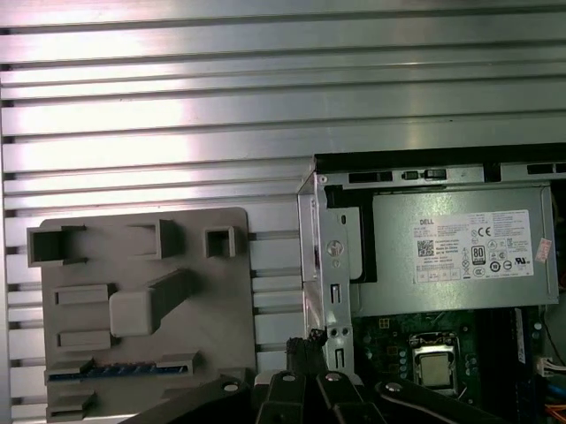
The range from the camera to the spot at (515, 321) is 34.5 cm.
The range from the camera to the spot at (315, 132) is 38.0 cm.
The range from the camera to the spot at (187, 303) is 36.6 cm.
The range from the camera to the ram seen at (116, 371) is 34.8 cm.
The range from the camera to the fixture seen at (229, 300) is 36.8 cm.
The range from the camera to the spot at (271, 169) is 37.8 cm.
